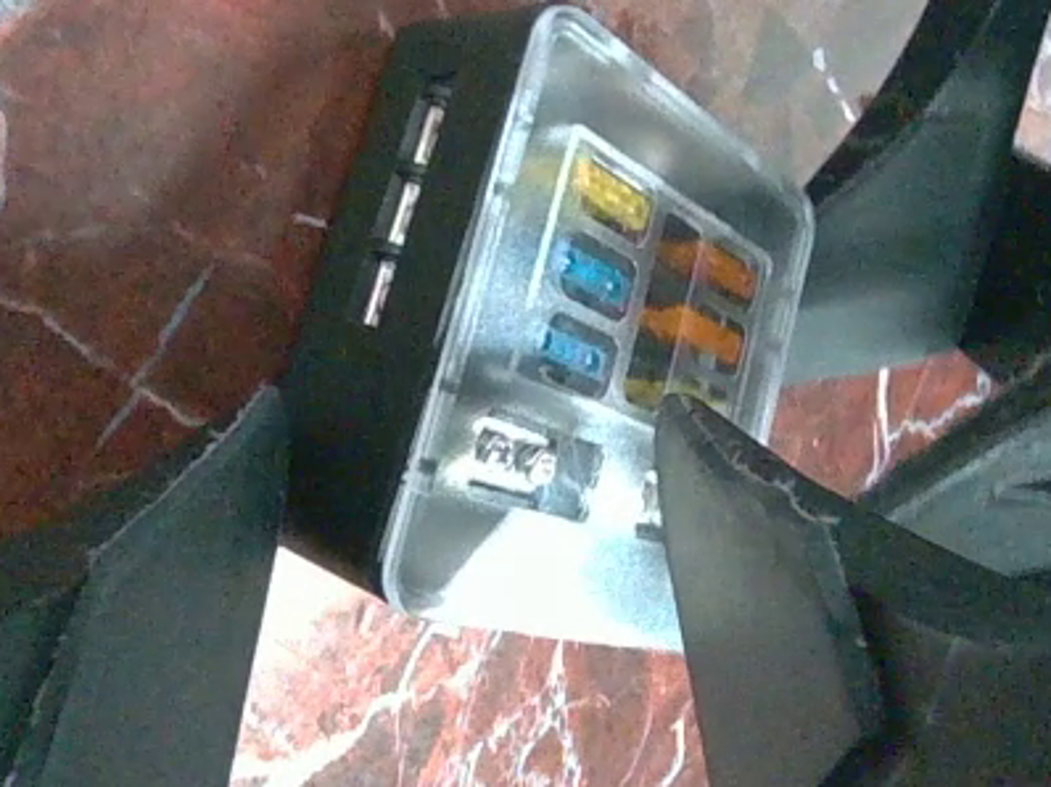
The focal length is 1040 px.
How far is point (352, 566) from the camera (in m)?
0.137
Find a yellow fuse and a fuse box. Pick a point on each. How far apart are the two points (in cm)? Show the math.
Yellow fuse: at (611, 199), depth ≈ 15.6 cm
Fuse box: at (563, 252), depth ≈ 14.9 cm
Difference across the image ≈ 1.1 cm
Depth difference = 15.6 - 14.9 = 0.7 cm
Distance = sqrt(difference across the image^2 + depth difference^2) = sqrt(1.1^2 + 0.7^2) = 1.3 cm
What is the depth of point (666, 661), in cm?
23.8
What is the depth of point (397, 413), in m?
0.138
